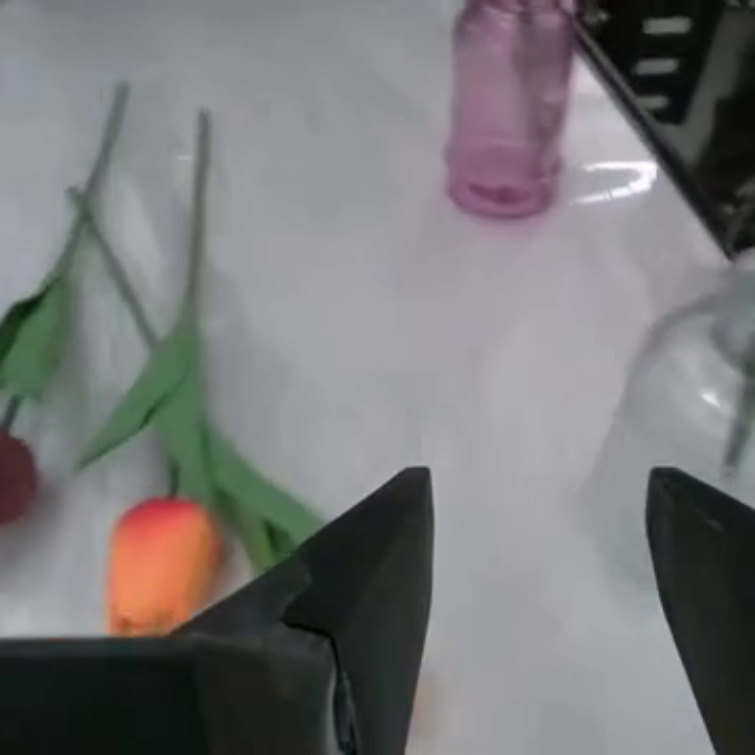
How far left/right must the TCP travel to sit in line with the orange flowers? Just about 4.5 in to the left.
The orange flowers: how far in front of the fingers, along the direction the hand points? Still 3.5 in.
